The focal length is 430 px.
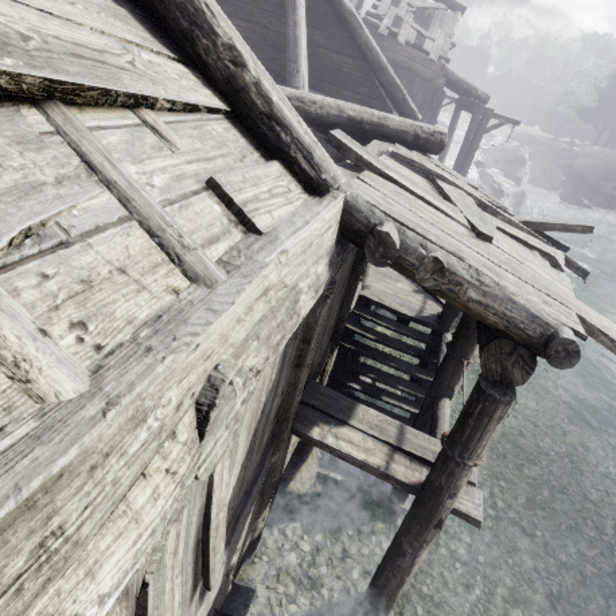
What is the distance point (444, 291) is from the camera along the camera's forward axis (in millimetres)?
3959

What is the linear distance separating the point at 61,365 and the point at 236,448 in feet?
6.59

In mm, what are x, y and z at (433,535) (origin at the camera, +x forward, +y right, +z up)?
(5263, 1601, -2899)

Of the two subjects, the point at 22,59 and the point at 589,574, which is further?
the point at 589,574

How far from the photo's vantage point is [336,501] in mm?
7664

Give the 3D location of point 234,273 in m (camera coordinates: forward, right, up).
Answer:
(2.20, -0.37, 0.17)

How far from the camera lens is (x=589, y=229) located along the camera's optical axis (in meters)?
6.51

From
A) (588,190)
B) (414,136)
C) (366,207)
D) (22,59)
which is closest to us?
(22,59)

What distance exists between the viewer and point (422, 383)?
8.73m

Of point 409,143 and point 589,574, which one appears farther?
point 589,574

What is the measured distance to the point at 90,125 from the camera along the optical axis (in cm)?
211

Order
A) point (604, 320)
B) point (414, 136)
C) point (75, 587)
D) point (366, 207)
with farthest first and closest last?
point (414, 136)
point (604, 320)
point (366, 207)
point (75, 587)

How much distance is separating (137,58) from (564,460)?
12.0m

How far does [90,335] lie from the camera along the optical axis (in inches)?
59.9

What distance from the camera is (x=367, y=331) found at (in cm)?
908

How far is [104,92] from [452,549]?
8.49 meters

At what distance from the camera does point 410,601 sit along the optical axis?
6581 millimetres

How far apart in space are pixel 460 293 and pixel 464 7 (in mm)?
23531

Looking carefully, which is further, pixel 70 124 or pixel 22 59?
pixel 70 124

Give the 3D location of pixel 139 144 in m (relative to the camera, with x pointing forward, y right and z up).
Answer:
(2.30, -0.87, 0.84)

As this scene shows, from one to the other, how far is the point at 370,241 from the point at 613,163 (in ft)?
170

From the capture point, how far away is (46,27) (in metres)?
2.00

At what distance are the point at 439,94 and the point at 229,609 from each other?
66.7 ft
